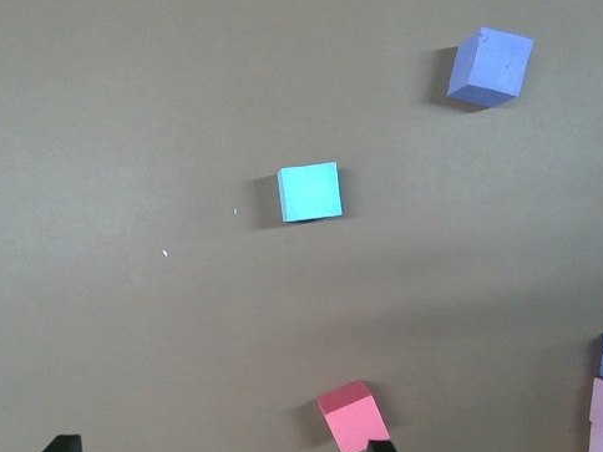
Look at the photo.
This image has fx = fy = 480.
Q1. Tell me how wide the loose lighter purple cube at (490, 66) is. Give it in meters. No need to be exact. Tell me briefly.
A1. 0.08 m

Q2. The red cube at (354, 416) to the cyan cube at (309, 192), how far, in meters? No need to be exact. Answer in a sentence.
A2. The distance is about 0.27 m.

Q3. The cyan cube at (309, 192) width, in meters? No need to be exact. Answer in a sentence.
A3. I'd say 0.07 m.

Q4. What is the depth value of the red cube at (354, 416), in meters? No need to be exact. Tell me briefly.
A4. Somewhere near 0.57 m.

